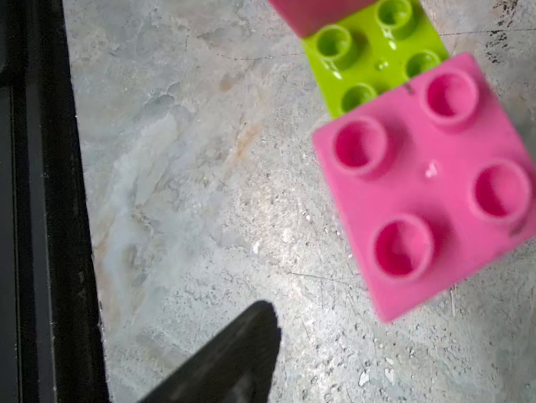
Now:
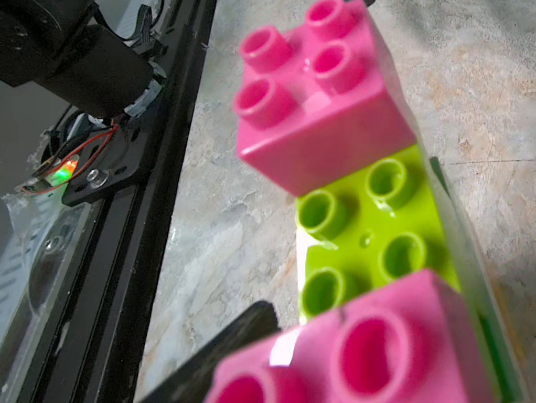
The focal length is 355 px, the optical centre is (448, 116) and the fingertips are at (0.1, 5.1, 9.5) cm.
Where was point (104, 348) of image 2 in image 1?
[39, 250]
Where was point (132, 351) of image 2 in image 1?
[72, 251]
